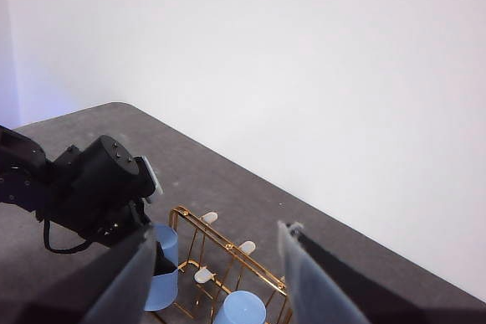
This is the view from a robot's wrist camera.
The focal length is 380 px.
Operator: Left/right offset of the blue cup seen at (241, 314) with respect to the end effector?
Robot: 2 centimeters right.
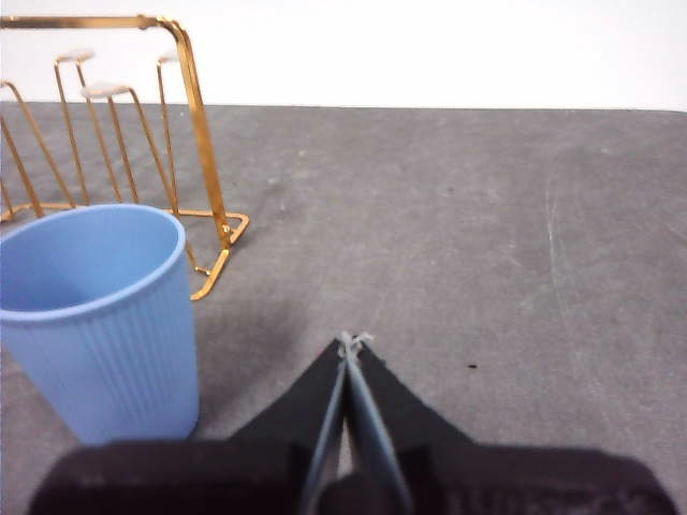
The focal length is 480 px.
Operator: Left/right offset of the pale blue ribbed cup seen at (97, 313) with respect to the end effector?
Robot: 9 centimeters left.
